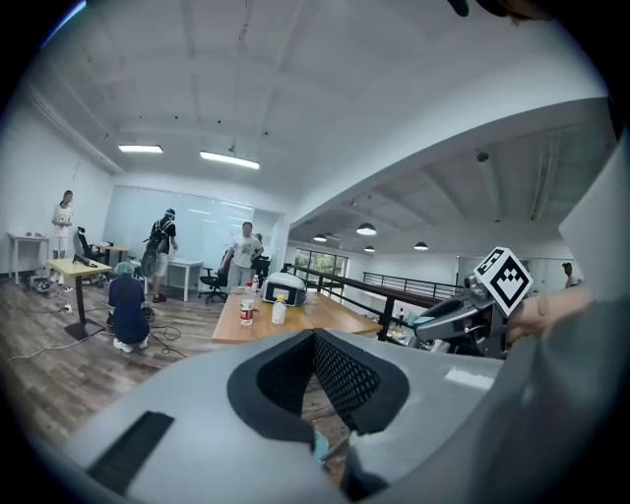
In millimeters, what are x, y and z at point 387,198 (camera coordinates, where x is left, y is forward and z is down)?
(-2303, 4220, -1741)

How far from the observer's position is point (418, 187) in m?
3.436

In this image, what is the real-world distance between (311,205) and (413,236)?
5449 mm

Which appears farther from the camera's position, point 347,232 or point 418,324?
point 347,232

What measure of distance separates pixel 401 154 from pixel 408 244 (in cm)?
624.9

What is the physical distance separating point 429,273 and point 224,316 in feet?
23.752

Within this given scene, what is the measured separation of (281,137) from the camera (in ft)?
9.140

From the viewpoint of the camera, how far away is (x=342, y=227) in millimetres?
7319

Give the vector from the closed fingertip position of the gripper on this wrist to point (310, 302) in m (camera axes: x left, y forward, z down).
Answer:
(0.034, 1.213, 0.391)

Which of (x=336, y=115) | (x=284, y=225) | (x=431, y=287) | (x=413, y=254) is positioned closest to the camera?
(x=336, y=115)

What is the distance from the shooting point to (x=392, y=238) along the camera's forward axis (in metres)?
6.983

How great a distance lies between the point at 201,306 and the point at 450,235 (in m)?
7.918

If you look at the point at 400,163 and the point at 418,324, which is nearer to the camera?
the point at 418,324

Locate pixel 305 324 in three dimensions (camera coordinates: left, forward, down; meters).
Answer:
(0.047, 0.850, 0.425)

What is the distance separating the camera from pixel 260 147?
2.909 m

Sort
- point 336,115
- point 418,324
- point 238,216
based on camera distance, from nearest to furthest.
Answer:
1. point 418,324
2. point 336,115
3. point 238,216

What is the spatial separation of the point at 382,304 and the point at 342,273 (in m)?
2.812

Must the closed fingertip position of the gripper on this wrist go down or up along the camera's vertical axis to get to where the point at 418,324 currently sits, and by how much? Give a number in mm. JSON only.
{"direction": "down", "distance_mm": 59}

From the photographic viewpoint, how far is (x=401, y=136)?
110.7 centimetres

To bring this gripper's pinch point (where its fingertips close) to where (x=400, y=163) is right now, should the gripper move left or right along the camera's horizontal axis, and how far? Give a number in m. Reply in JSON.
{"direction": "right", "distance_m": 0.805}

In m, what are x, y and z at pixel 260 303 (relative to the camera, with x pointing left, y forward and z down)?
(0.405, 1.076, 0.380)

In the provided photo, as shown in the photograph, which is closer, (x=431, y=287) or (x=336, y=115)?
(x=336, y=115)

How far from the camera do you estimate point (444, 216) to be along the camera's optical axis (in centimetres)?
439.0

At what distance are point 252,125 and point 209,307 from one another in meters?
3.751

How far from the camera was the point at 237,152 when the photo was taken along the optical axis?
3.035 meters

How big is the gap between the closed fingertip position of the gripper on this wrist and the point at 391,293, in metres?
1.232

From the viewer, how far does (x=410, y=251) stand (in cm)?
618.8
